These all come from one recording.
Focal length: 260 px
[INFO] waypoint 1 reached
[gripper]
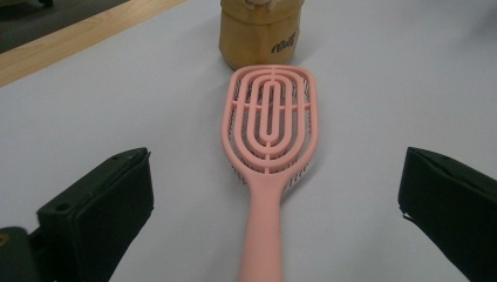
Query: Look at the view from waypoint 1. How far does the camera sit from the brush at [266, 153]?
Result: I'd say 185mm.
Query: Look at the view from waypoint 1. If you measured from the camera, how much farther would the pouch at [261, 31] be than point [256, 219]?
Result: Depth difference is 61mm.
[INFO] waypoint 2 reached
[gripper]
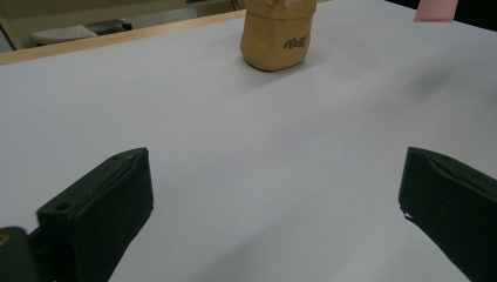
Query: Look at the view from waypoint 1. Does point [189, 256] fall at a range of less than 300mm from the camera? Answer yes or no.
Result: Yes.
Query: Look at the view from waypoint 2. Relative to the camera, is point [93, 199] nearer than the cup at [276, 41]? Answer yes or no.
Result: Yes.
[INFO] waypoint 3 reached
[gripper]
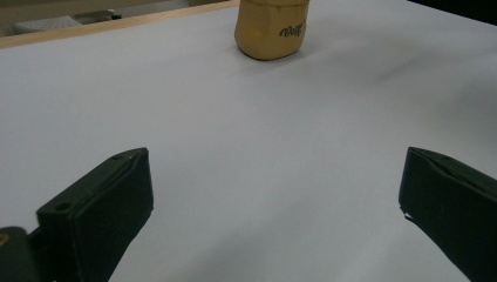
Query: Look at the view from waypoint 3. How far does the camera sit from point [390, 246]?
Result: 145mm from the camera.
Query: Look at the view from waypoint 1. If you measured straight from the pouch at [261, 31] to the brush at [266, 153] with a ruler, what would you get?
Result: It comes to 112mm.
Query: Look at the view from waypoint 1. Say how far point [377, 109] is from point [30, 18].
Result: Approximately 1847mm.
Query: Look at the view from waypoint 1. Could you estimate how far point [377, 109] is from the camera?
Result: Estimated at 247mm.
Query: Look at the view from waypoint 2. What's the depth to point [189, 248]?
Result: About 147mm.
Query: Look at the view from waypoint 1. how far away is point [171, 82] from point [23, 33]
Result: Close to 1585mm.
